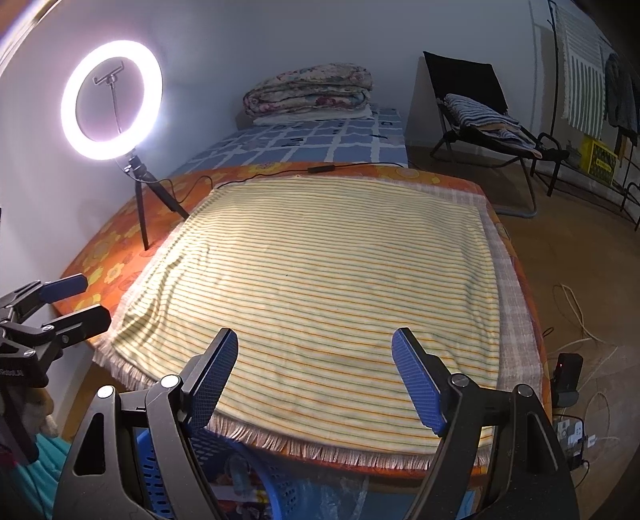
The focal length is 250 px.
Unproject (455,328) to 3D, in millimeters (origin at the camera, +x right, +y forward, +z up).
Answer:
(168, 253, -75)

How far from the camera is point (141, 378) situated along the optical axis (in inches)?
9.59

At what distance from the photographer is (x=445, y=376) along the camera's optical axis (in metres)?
0.074

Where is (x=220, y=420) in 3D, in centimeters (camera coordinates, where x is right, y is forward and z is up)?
(-10.1, 21.2, -16.5)

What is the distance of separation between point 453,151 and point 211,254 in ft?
6.014

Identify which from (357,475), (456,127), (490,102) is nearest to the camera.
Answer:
(357,475)

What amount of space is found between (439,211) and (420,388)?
41.3 cm

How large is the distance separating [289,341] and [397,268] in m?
0.174

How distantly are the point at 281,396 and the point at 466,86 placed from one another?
173.3cm

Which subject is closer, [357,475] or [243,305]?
[357,475]

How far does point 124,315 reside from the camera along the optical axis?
0.298 meters

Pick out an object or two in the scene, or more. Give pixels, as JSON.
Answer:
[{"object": "power strip", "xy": [568, 380]}]

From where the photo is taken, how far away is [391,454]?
0.175 meters

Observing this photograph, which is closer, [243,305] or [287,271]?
[243,305]

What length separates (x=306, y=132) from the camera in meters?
1.005

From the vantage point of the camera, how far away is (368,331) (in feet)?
0.874

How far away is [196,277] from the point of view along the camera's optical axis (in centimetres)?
35.8

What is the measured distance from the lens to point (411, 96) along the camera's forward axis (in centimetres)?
133.9
